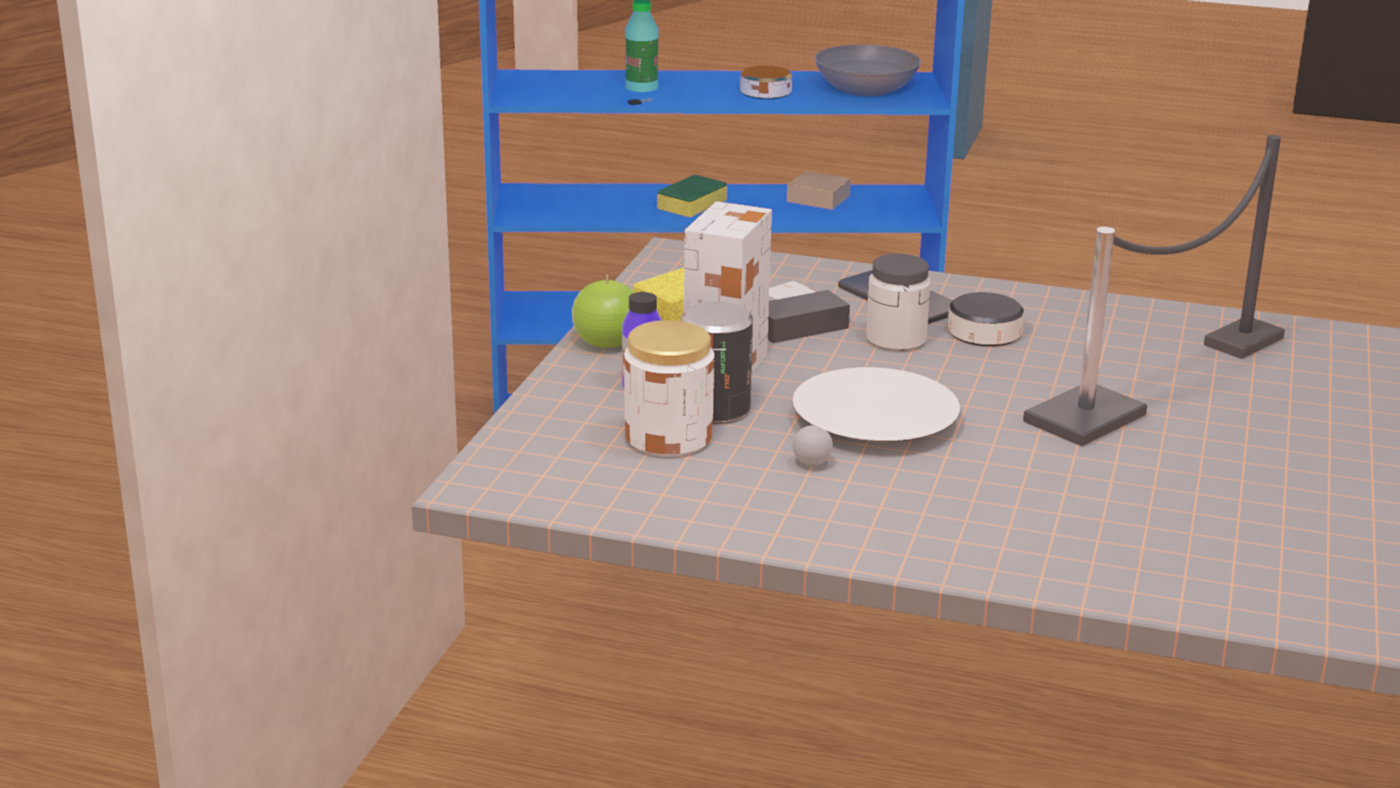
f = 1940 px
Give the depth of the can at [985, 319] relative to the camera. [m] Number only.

2.18

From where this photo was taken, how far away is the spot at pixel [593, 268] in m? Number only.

4.13

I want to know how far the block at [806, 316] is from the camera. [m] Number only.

2.20

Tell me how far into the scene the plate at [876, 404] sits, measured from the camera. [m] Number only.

2.05

